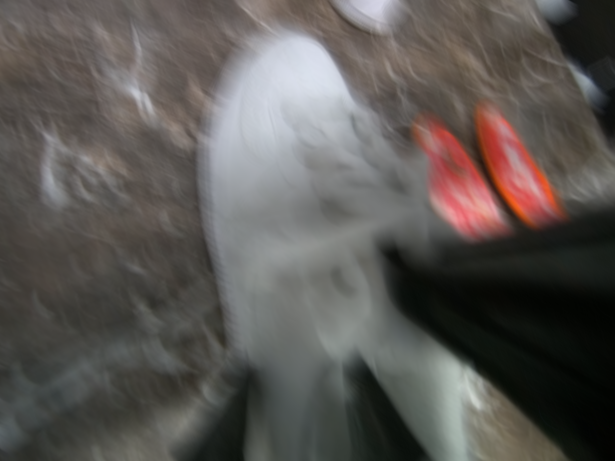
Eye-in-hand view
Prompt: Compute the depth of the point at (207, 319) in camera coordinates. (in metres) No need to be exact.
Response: 0.16

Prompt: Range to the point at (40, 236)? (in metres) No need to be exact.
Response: 0.13

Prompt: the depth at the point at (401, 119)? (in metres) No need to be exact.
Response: 0.26

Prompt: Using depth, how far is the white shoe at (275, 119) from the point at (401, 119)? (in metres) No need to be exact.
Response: 0.17

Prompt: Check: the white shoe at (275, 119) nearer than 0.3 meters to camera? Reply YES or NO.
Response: YES.

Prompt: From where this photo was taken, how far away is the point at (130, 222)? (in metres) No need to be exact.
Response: 0.15

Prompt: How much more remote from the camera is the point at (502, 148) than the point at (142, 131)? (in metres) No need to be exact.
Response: 0.13

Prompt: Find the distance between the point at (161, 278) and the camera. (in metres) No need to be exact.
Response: 0.15

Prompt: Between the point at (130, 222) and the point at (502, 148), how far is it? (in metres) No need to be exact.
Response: 0.37

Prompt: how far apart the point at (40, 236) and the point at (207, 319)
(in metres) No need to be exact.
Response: 0.10

